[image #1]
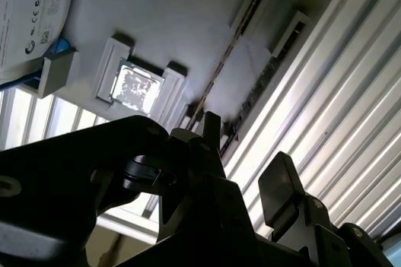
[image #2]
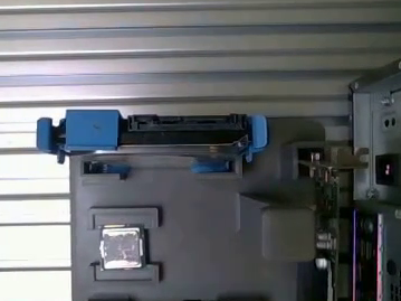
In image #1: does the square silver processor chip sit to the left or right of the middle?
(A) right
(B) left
(B) left
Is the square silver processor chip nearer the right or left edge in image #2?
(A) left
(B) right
(A) left
